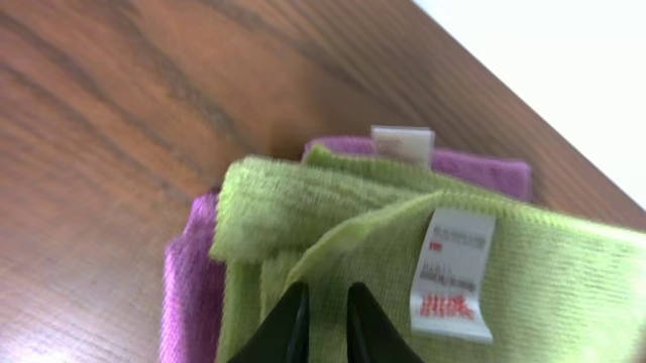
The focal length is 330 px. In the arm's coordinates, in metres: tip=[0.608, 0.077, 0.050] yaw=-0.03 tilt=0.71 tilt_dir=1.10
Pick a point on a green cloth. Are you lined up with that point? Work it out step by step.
Green cloth: pixel (324, 221)
Where the gripper would land if lowered vertically: (307, 290)
Offset right in the image ~ 0.008 m
Offset up in the image ~ 0.023 m
Image right, in the arm's axes = (cos(yaw), sin(yaw)) = (cos(-0.03), sin(-0.03)) = (1.000, -0.030)
Image up, in the arm's axes = (-sin(yaw), cos(yaw)) = (0.030, 1.000)
Move = offset right * image right + offset up * image up = 0.008 * (1.000, -0.030) + 0.023 * (0.030, 1.000) = (0.009, 0.023) m
Goal = tip + move = (0.608, 0.077) + (0.009, 0.023) = (0.617, 0.100) m
Length of the move = sqrt(0.009**2 + 0.023**2) = 0.025 m
Lined up (within 0.02 m)? 0.025 >= 0.02, so no
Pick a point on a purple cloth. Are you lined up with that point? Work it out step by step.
Purple cloth: pixel (194, 273)
Where the gripper would land if lowered vertically: (307, 290)
Offset right in the image ~ -0.036 m
Offset up in the image ~ 0.004 m
Image right, in the arm's axes = (cos(yaw), sin(yaw)) = (cos(-0.03), sin(-0.03)) = (1.000, -0.030)
Image up, in the arm's axes = (-sin(yaw), cos(yaw)) = (0.030, 1.000)
Move = offset right * image right + offset up * image up = -0.036 * (1.000, -0.030) + 0.004 * (0.030, 1.000) = (-0.036, 0.005) m
Goal = tip + move = (0.608, 0.077) + (-0.036, 0.005) = (0.572, 0.082) m
Length of the move = sqrt((-0.036)**2 + 0.005**2) = 0.036 m
Lined up (within 0.02 m)? 0.036 >= 0.02, so no
